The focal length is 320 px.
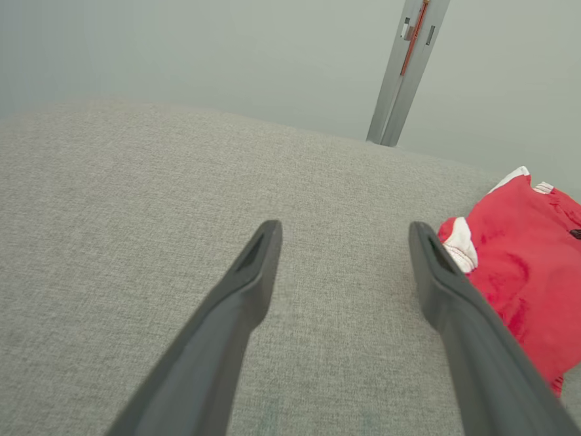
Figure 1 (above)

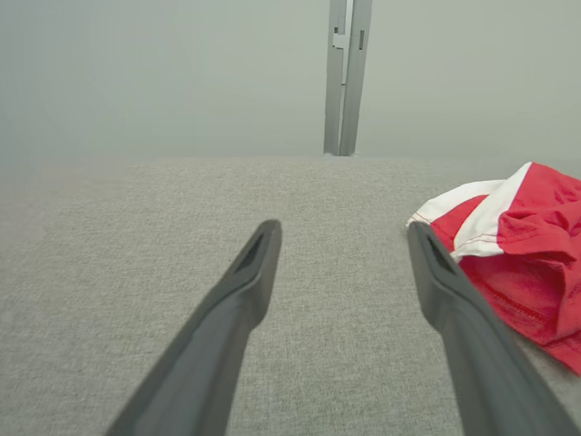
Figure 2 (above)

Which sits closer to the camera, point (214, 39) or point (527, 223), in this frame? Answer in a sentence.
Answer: The nearer one is point (527, 223).
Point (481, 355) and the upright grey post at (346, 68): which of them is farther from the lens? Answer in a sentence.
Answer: My answer is the upright grey post at (346, 68).
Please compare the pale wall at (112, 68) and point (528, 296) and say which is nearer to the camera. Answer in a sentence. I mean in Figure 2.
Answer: Point (528, 296) is in front.
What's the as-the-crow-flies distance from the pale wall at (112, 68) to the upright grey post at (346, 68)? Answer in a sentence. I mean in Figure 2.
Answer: They're about 46.1 centimeters apart.
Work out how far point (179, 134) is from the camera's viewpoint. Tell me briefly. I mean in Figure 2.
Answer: Maybe 73.6 centimeters.
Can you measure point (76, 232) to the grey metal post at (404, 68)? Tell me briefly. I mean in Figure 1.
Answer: roughly 64.5 centimeters
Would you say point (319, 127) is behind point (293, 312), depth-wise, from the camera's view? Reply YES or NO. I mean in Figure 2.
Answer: YES
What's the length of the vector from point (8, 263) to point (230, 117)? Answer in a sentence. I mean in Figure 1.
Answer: That's roughly 29.0 centimeters.
